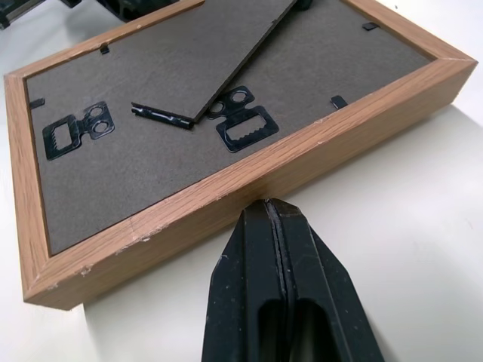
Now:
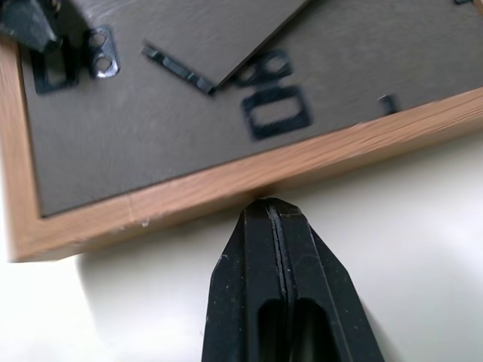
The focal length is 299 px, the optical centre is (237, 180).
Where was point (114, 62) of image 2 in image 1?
moved
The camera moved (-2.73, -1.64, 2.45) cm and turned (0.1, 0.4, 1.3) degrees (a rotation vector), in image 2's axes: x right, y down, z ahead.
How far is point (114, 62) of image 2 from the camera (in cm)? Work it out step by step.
Match in image 1: it moved, so can't triangulate
Depth ~ 9.3 cm
